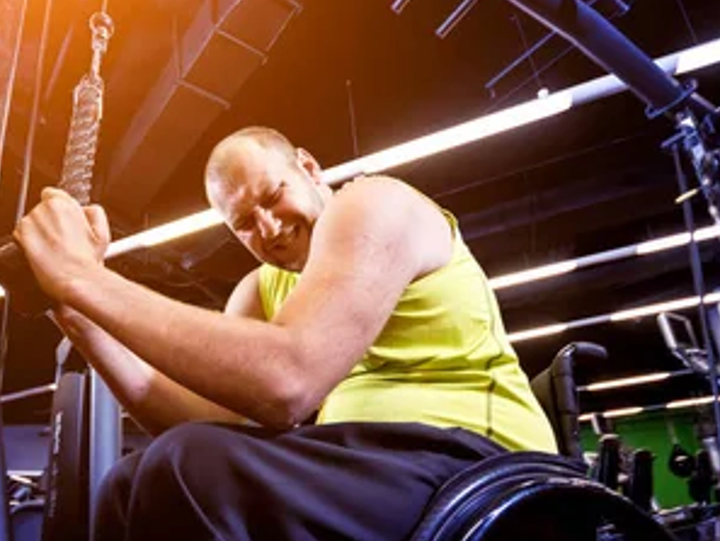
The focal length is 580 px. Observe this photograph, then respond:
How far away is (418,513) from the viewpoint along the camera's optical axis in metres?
0.78

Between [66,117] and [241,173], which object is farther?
[66,117]

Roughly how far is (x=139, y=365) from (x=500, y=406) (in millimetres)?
689

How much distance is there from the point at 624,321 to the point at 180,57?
28.4 ft

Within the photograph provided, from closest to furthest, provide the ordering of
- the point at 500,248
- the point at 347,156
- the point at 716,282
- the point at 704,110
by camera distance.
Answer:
the point at 704,110 < the point at 347,156 < the point at 500,248 < the point at 716,282

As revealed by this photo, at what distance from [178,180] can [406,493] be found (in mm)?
5382

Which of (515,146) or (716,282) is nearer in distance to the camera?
(515,146)

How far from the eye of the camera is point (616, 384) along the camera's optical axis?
14.6 metres

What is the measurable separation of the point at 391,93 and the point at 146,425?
4.62 m

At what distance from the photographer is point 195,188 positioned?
225 inches

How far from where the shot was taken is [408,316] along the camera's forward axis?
1.06 meters

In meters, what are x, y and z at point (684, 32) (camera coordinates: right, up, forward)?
(2.42, 1.77, 5.35)

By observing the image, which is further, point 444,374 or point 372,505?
point 444,374

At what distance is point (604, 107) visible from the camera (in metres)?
5.78

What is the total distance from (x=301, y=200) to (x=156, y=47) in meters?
3.85

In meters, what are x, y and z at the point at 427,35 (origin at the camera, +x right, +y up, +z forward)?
(0.45, 1.74, 4.91)

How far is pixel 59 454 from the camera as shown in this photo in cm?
213

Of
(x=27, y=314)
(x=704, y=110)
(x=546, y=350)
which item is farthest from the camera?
(x=546, y=350)

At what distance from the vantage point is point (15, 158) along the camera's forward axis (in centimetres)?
537

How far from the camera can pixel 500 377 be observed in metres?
1.10

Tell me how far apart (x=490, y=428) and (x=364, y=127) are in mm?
4849

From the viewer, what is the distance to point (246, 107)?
5166 mm

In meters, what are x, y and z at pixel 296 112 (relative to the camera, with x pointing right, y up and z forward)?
(-0.60, 1.34, 5.32)
